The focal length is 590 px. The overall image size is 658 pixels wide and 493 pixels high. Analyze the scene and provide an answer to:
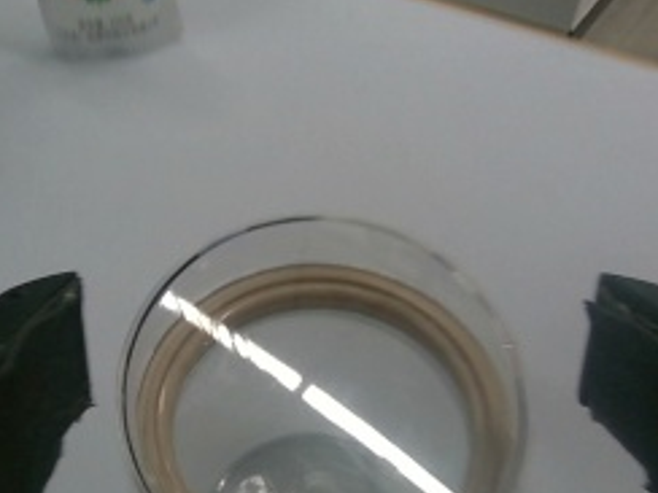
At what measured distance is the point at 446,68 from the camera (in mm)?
391

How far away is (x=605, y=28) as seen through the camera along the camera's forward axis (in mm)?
1802

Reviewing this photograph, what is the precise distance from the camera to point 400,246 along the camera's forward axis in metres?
0.280

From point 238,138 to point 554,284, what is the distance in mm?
183

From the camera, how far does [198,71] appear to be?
0.383m

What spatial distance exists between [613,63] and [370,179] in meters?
0.202

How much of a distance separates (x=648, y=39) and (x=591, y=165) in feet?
5.659

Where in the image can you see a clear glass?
[324,400]

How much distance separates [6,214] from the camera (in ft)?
0.939

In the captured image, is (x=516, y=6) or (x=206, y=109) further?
(x=516, y=6)

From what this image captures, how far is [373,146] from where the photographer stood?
33.2 centimetres

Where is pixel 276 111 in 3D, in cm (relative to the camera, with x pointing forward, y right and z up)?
(35.3, -3.2, 8.1)

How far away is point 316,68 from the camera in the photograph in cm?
38.8

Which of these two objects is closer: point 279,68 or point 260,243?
point 260,243

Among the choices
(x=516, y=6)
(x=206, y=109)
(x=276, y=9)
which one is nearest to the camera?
(x=206, y=109)

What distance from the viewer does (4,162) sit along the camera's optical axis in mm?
314

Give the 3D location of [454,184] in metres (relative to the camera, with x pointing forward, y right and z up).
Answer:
(0.311, 0.064, 0.032)

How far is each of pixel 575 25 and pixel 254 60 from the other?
150.6cm
